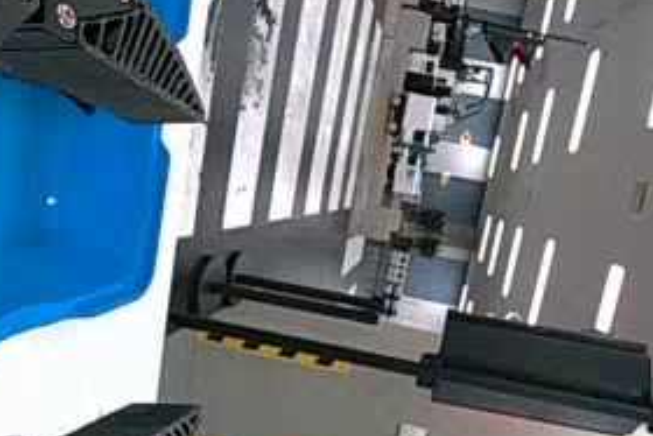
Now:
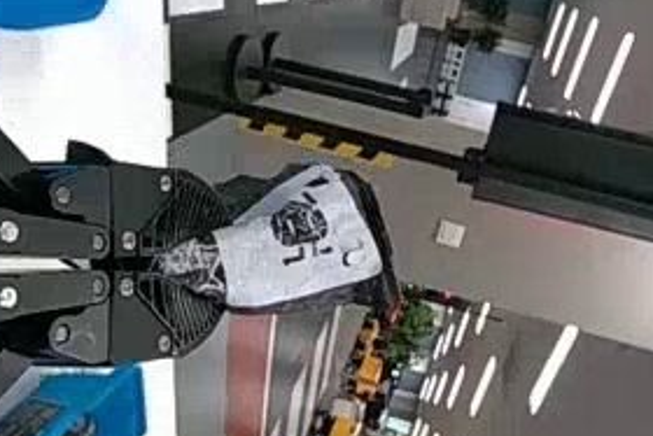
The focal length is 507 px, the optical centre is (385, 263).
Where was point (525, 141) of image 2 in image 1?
[475, 344]
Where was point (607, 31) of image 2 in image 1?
[531, 237]
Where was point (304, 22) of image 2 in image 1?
[264, 241]
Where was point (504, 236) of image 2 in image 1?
out of view
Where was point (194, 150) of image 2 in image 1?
hidden
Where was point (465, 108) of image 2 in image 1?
[412, 307]
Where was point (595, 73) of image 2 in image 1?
[527, 274]
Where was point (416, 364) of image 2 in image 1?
out of view
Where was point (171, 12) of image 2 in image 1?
hidden
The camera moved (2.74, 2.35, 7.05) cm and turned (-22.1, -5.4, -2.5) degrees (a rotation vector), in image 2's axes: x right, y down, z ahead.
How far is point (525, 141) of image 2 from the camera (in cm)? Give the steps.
Same point in image 1: (475, 344)
Lens distortion: small
With the camera's turn undone = (475, 344) rotated by (22.1, 5.4, 2.5) degrees = (528, 150)
Parallax in y = 150 - 141 = 9 px, too small to triangulate
Depth by eye ≈ 160.8 cm
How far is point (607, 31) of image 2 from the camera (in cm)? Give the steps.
Same point in image 1: (531, 237)
Lens distortion: small
With the camera's turn undone = (531, 237) rotated by (22.1, 5.4, 2.5) degrees = (609, 30)
Parallax in x = 609 - 607 = 2 px, too small to triangulate
Depth by eye ≈ 670.9 cm
